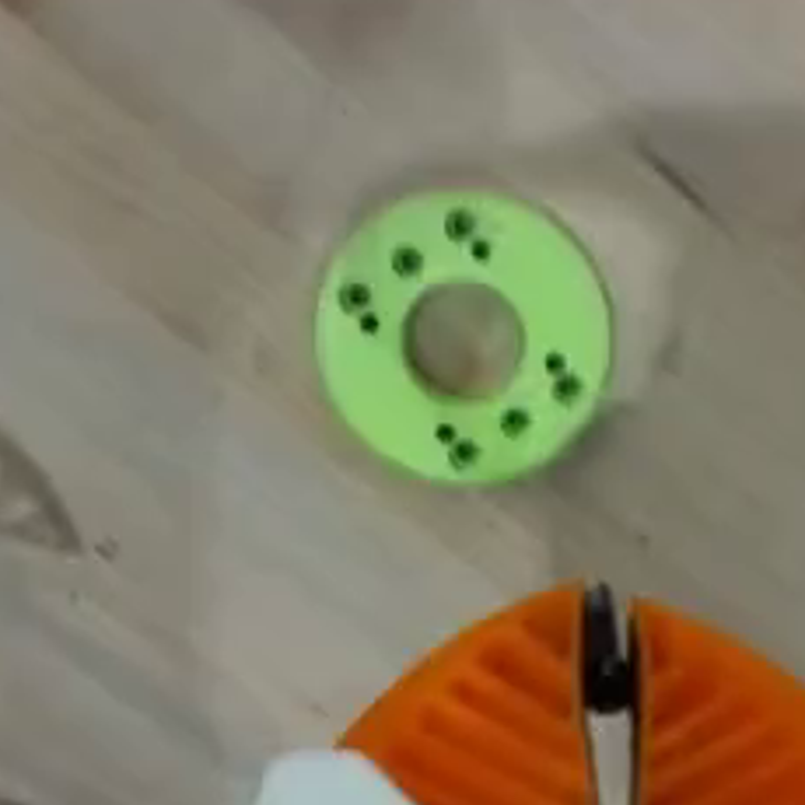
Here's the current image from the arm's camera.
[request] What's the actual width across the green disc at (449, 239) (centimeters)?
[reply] approximately 8.8 centimeters
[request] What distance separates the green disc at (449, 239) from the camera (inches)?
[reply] approximately 14.8 inches
